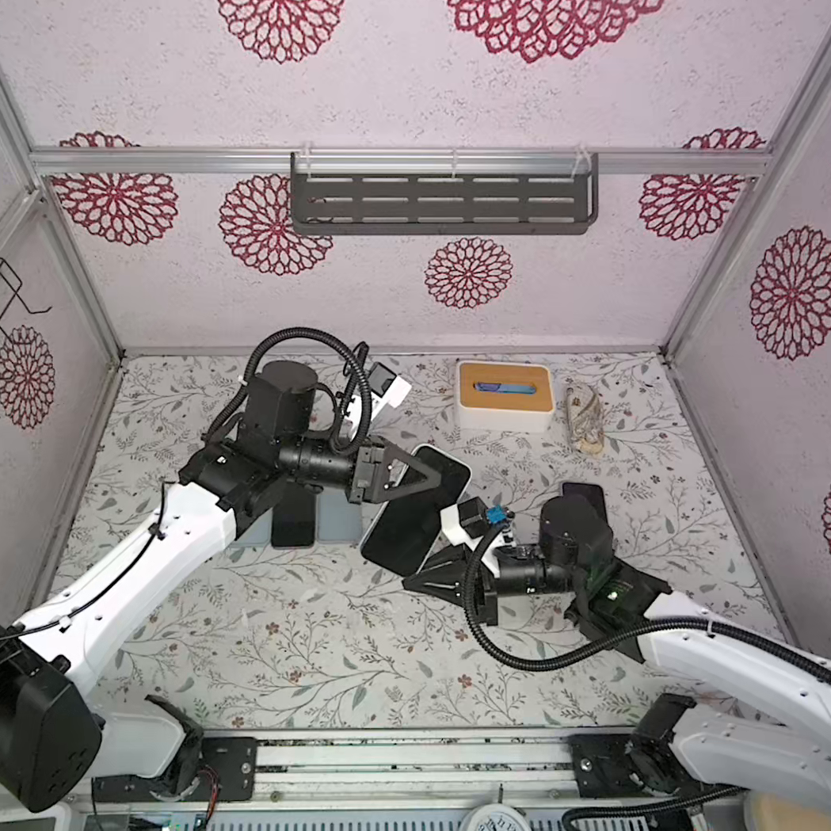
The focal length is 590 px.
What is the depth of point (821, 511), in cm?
89.1
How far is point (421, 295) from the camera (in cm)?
118.2
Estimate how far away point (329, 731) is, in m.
0.793
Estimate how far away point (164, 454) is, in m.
1.068
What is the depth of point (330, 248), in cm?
109.9
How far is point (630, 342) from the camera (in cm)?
128.2
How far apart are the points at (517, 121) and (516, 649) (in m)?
0.799
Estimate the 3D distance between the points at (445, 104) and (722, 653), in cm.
79.6
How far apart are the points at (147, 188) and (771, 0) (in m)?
0.954
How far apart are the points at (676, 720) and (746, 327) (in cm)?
71.2
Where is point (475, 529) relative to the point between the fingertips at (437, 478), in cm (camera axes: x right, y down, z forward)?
3.2, 4.5, -5.4
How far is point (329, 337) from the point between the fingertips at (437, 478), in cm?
22.2
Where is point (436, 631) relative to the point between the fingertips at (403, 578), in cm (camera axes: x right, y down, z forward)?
6.1, 13.4, 18.9
